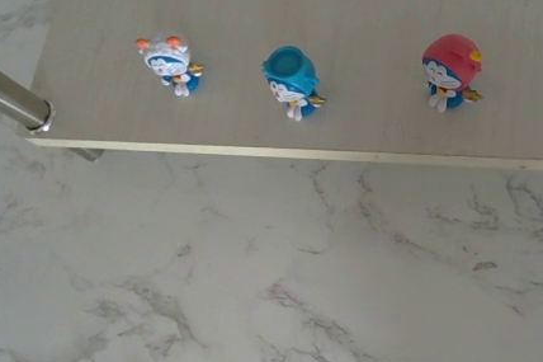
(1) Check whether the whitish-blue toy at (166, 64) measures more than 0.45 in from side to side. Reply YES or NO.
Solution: YES
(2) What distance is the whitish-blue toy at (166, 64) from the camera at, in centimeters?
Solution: That's 32.4 cm.
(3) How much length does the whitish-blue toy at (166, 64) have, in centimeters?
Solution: It measures roughly 4.5 cm.
